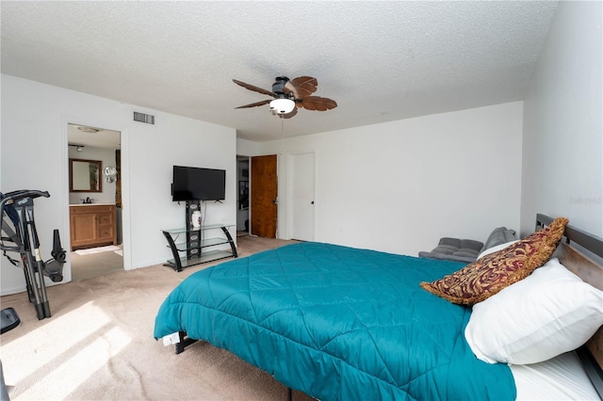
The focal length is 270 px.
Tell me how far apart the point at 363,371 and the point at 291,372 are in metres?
0.40

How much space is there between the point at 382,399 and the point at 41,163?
421 centimetres

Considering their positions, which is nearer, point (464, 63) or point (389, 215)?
point (464, 63)

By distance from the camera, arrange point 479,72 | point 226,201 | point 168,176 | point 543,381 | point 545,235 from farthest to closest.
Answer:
point 226,201
point 168,176
point 479,72
point 545,235
point 543,381

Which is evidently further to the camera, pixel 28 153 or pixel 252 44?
pixel 28 153

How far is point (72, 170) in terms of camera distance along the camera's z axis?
5.68 m

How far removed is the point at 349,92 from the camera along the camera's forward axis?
3.32m

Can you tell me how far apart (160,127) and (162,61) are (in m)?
1.92

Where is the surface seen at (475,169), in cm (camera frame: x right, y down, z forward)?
(255, -45, 393)

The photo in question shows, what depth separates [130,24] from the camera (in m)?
2.00

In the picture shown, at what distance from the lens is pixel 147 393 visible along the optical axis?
5.24ft

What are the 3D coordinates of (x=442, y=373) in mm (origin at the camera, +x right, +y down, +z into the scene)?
(512, 628, 972)

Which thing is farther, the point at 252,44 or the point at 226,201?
the point at 226,201

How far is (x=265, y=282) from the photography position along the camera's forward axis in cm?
173

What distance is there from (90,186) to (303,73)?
5.75 m

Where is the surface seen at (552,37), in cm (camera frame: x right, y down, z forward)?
(180, -117, 191)

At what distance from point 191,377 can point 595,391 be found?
1957 mm

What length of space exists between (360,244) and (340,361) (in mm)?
4057

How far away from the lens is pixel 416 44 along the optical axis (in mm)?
2229

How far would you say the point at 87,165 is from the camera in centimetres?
588

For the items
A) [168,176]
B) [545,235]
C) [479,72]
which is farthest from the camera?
[168,176]

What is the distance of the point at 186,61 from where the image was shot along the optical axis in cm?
256

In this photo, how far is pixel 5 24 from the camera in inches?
80.0
